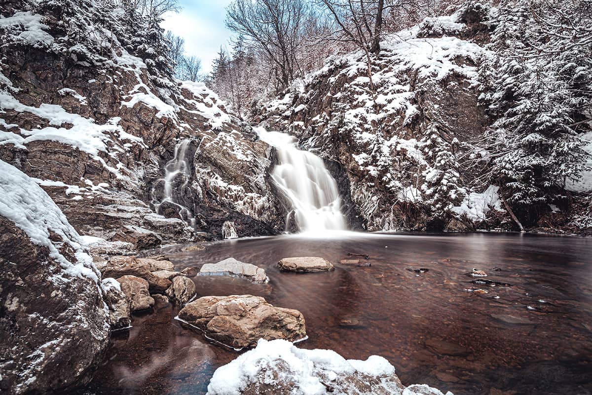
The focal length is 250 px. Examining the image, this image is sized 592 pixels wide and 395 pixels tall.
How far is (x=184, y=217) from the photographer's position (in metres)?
9.61

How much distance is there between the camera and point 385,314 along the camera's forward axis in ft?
10.5

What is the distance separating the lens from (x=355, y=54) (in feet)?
56.9

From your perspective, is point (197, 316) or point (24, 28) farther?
point (24, 28)

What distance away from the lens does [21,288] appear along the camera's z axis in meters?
1.65

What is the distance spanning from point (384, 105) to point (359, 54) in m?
5.77

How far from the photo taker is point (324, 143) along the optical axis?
1427 centimetres

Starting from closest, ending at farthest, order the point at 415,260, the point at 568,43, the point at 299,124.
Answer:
the point at 568,43
the point at 415,260
the point at 299,124

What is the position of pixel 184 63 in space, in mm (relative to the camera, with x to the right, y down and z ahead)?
(-13117, -15734, 29391)

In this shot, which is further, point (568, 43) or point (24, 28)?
point (24, 28)

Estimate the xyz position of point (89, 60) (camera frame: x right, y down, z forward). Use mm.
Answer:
(-8886, -5878, 10703)

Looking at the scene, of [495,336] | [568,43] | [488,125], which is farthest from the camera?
[488,125]

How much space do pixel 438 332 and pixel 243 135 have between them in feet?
40.9

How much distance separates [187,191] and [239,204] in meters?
2.17

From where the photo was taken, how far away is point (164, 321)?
2982mm

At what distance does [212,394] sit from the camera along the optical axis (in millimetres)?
1547

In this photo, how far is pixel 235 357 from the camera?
7.54 ft

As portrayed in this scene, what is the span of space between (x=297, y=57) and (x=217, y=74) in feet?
33.2

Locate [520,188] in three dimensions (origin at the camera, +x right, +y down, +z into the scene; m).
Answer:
(9.35, -0.38, 10.39)

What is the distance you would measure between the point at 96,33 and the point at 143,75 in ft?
7.57

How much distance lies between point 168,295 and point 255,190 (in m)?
7.10

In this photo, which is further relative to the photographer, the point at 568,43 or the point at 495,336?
the point at 568,43

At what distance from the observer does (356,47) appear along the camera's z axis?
19.3m
